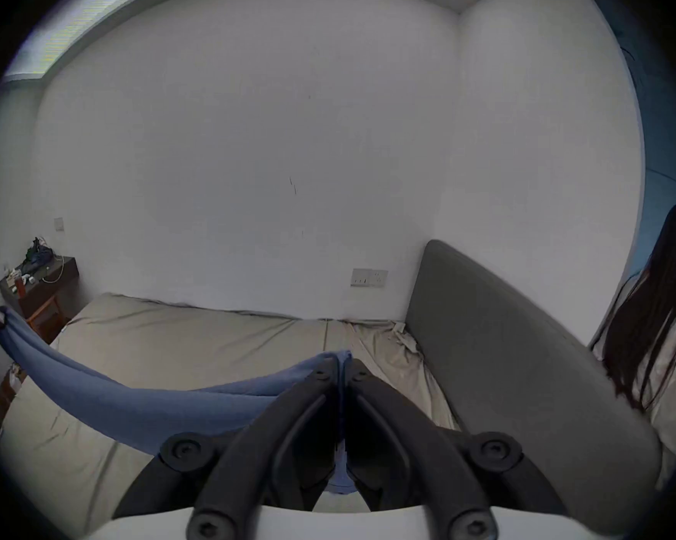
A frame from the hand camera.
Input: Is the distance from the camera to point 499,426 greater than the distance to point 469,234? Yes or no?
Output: no
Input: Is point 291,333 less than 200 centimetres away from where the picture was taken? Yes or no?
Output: yes
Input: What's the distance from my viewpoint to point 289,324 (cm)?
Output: 105.3 centimetres
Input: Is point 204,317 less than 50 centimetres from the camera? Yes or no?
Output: no
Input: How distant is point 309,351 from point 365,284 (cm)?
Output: 42.5 centimetres
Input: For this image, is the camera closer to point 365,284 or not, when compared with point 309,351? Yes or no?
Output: no
